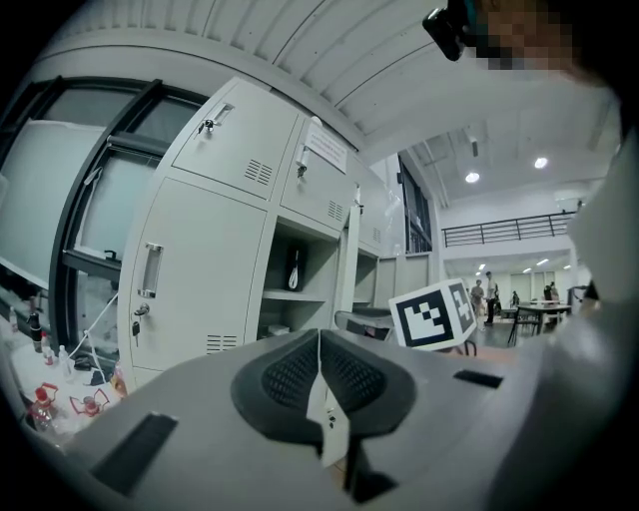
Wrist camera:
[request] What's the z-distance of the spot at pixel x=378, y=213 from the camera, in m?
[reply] 0.747
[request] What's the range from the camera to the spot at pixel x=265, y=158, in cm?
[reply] 37.8
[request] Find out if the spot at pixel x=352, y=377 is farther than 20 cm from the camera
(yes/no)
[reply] No.
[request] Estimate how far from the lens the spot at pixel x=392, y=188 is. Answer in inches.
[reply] 80.0
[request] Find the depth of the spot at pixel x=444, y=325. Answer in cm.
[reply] 11.3
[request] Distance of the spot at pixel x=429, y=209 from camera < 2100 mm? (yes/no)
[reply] No.
